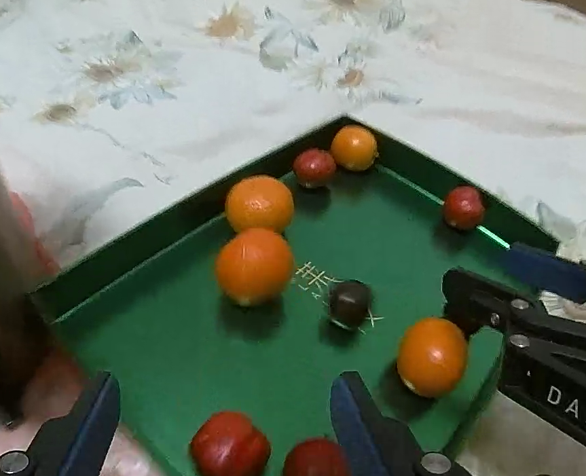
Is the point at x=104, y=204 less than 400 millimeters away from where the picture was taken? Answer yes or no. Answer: yes
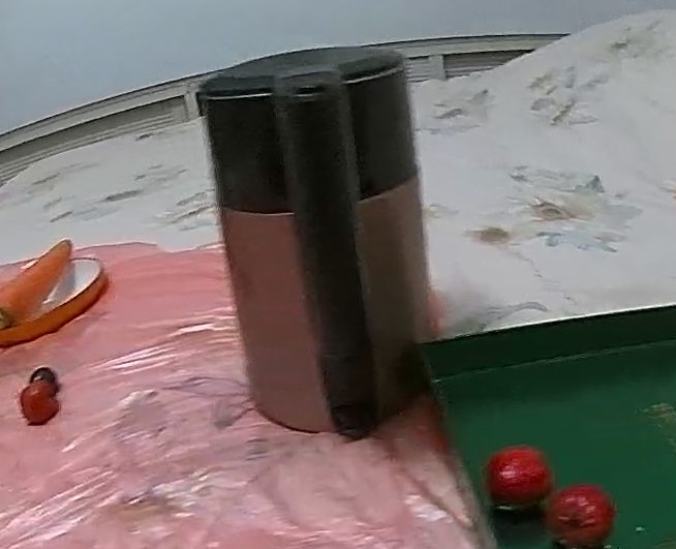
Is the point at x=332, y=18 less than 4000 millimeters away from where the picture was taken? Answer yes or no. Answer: yes
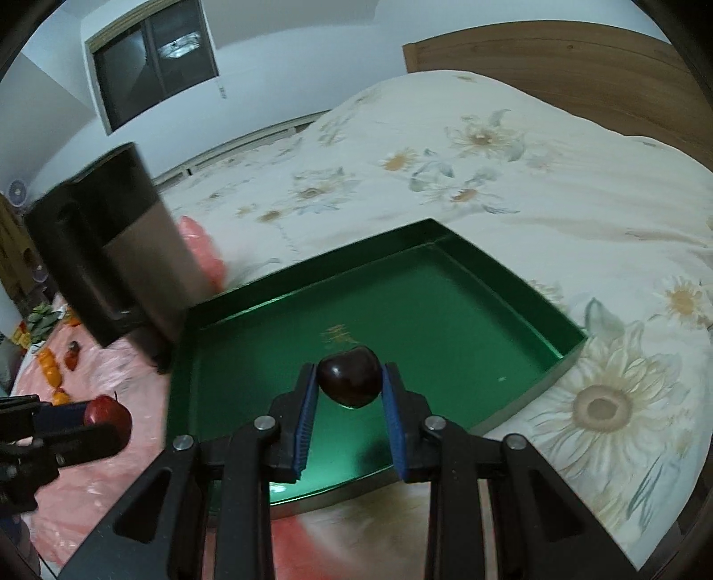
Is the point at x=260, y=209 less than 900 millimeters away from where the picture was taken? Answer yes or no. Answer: yes
